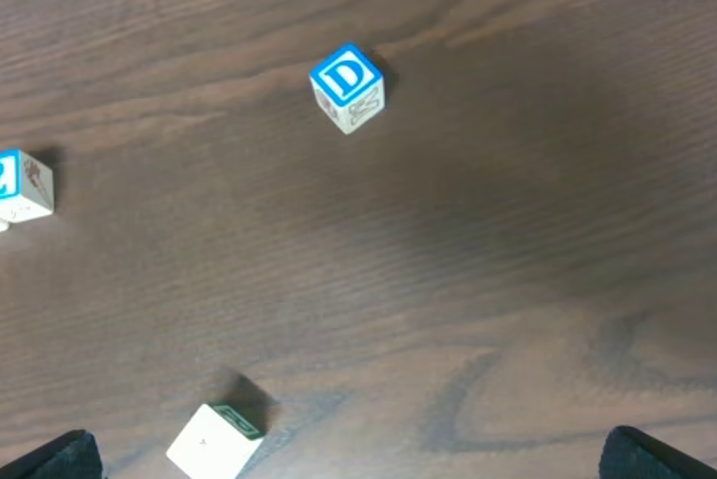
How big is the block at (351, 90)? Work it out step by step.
True size ≈ 4.0 cm
Edges: (326, 58), (371, 116)
Size in pixels = √((371 - 326)² + (116 - 58)²) = 73 px
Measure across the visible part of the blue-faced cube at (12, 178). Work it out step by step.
True size ≈ 4.2 cm
Edges: (11, 150), (15, 221)
Size in pixels = √((15 - 11)² + (221 - 150)²) = 71 px
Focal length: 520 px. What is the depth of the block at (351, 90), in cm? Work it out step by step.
Distance = focal length · true size / size in pixels = 520 · 4.0 / 73 = 28.5 cm
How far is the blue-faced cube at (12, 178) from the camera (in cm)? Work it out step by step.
Distance = focal length · true size / size in pixels = 520 · 4.2 / 71 = 30.8 cm
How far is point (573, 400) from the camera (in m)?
0.26
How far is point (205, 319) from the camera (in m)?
0.29
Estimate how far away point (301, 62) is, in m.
0.32
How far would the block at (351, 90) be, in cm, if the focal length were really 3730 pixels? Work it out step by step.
Distance = focal length · true size / size in pixels = 3730 · 4.0 / 73 = 204.4 cm
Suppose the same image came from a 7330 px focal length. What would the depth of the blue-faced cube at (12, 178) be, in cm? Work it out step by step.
Distance = focal length · true size / size in pixels = 7330 · 4.2 / 71 = 433.6 cm
